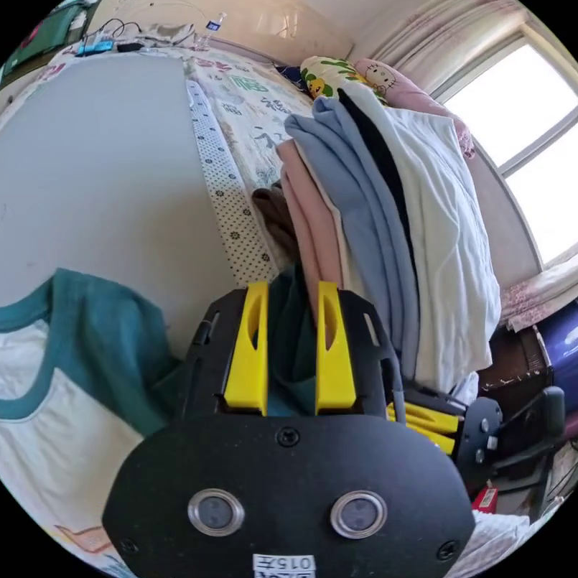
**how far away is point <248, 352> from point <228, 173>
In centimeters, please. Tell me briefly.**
It's about 23.3 cm.

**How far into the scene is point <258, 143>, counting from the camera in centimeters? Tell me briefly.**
Looks like 28.9 cm.

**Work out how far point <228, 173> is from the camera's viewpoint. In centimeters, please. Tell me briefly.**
22.3 cm, roughly.

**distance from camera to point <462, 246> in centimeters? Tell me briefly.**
That's 13.4 cm.

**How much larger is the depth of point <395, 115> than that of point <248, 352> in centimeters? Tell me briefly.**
Point <395, 115> sits 7.4 cm further back.

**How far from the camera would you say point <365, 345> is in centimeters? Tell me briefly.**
Close to 7.9 cm.

